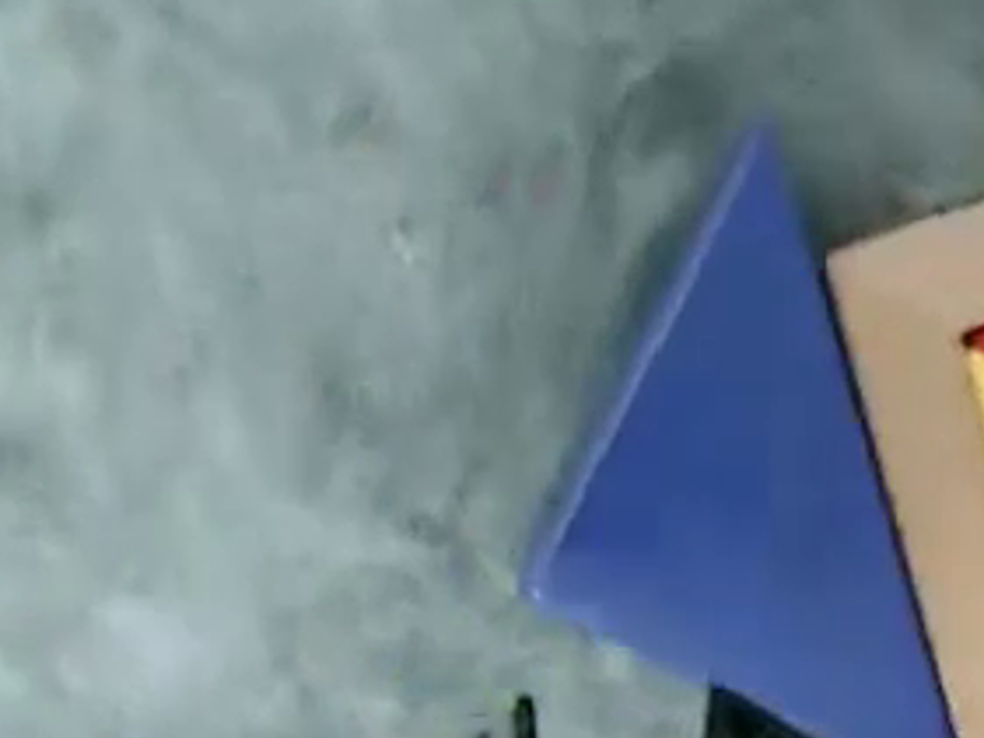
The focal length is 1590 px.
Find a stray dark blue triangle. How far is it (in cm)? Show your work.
Pixel: (733, 466)
Opposite edges: (530, 550), (875, 455)
Size in the image = sqrt((875 - 530)^2 + (550 - 455)^2) = 358 px
True size ≈ 3.2 cm
Depth = focal length * true size / size in the image = 1590 * 3.2 / 358 = 14.2 cm
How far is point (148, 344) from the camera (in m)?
0.149
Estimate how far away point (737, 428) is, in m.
0.139
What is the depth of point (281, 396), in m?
0.151
